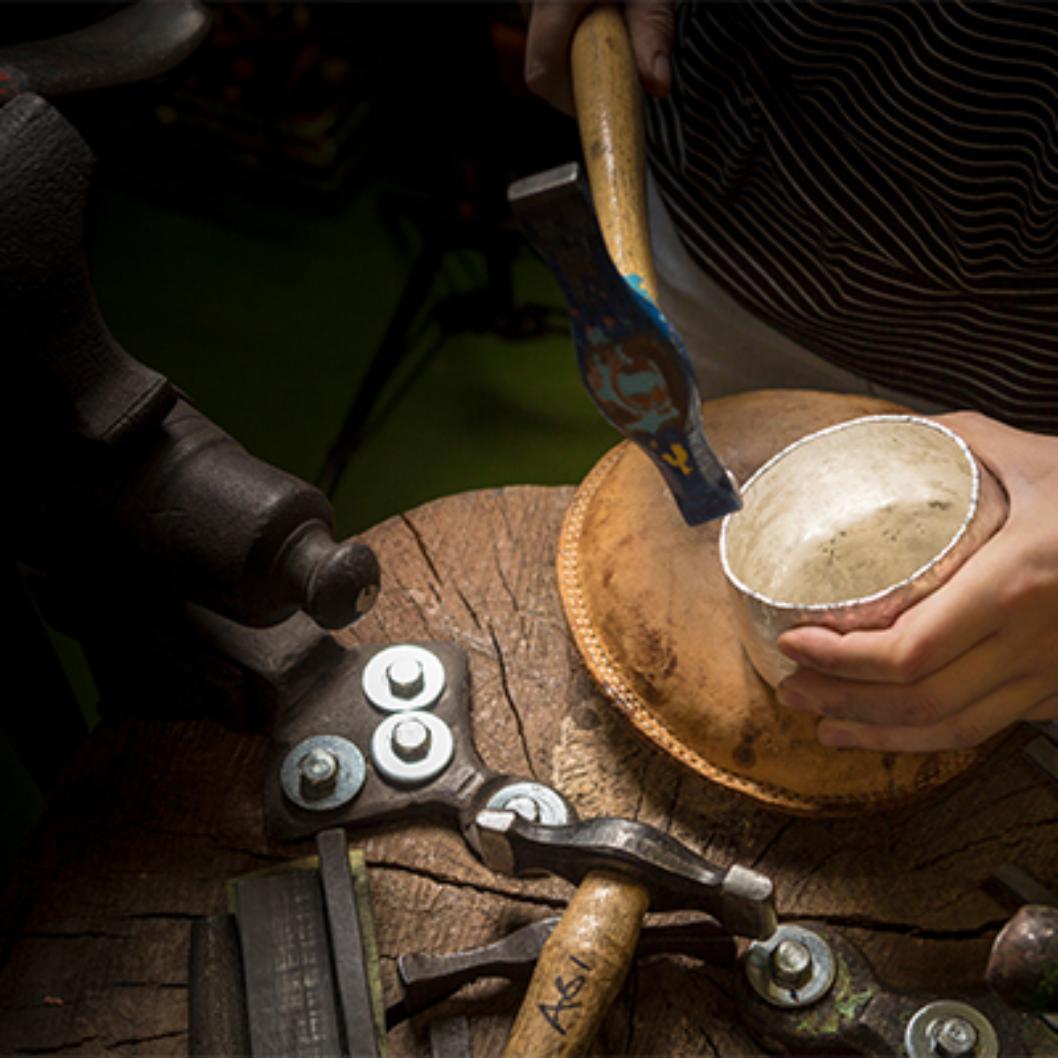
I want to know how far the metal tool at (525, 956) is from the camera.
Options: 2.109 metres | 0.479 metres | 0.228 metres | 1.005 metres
0.479 metres
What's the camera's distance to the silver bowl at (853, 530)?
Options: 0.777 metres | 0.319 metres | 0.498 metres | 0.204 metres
0.498 metres
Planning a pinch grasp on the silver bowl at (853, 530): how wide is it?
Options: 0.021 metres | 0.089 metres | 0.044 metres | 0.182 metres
0.089 metres
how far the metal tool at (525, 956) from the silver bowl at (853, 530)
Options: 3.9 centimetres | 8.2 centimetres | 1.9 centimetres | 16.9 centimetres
16.9 centimetres
